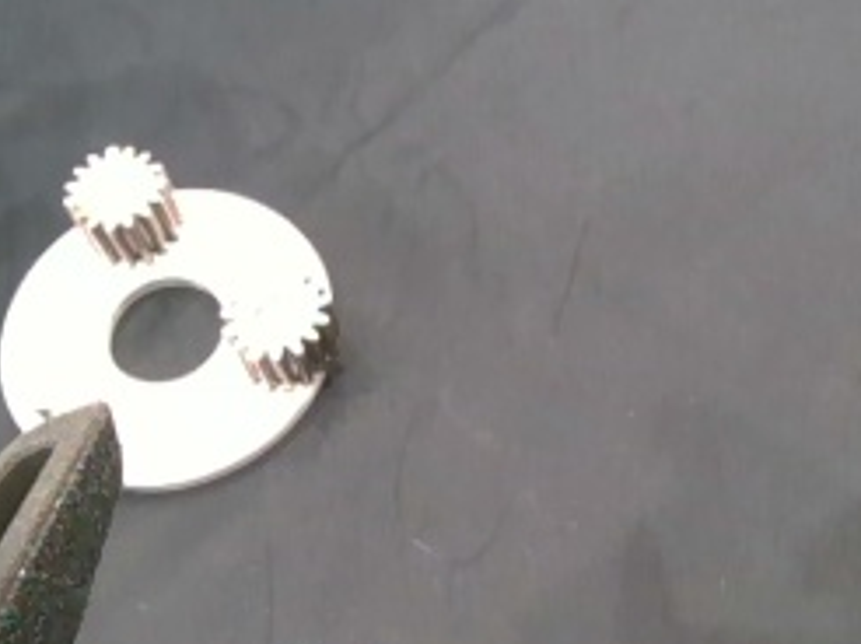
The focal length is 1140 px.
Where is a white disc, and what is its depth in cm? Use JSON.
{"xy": [208, 418], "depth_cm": 44.9}
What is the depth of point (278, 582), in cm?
42.9
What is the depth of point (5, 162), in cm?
51.8
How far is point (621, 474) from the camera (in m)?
0.437
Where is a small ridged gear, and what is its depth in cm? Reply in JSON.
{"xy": [124, 208], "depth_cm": 44.9}
